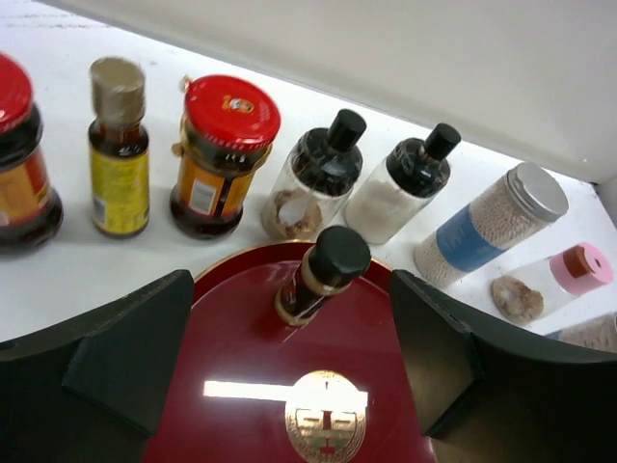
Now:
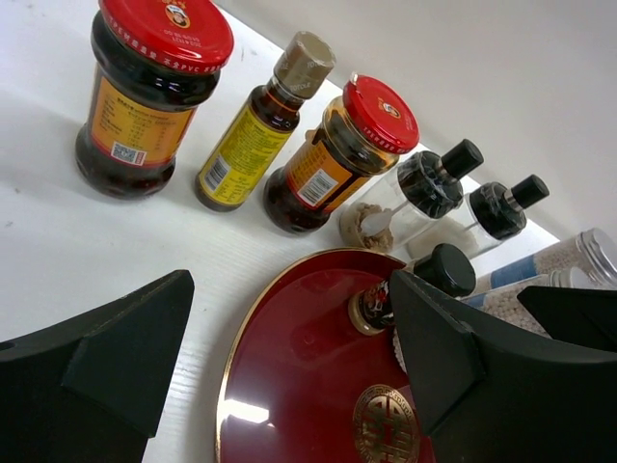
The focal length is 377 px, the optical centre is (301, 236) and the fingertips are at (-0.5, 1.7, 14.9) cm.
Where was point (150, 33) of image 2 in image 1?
out of view
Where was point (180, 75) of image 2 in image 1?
out of view
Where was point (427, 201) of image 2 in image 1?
[319, 182]
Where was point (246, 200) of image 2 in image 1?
[147, 222]
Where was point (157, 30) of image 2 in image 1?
out of view
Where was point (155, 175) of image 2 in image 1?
[34, 226]
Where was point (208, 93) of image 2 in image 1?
[34, 140]
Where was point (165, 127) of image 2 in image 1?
[4, 188]
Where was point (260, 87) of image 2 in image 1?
[93, 123]
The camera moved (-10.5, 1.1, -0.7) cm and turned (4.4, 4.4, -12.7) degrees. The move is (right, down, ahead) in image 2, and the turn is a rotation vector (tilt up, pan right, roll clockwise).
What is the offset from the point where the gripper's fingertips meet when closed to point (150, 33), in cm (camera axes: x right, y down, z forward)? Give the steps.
In image 1: out of view, so can't triangulate
Depth by eye ≈ 16.9 cm
Right of the camera = (x − centre x) × depth / focal length = (150 − 301) × 16.9 / 377 = -6.8 cm
Down from the camera = (y − centre y) × depth / focal length = (33 − 236) × 16.9 / 377 = -9.1 cm
From the fingertips = (right, down, depth) − fingertips = (-6.8, -9.1, 16.9) − (-0.5, 1.7, 14.9) = (-6.3, -10.8, 2.0) cm
Between the fingers? no
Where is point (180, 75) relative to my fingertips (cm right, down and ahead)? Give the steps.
In image 1: out of view, so can't triangulate
Depth by eye ≈ 18.5 cm
Right of the camera = (x − centre x) × depth / focal length = (180 − 301) × 18.5 / 377 = -5.9 cm
Down from the camera = (y − centre y) × depth / focal length = (75 − 236) × 18.5 / 377 = -7.9 cm
From the fingertips = (right, down, depth) − fingertips = (-5.9, -7.9, 18.5) − (-0.5, 1.7, 14.9) = (-5.4, -9.6, 3.6) cm
Between the fingers? no
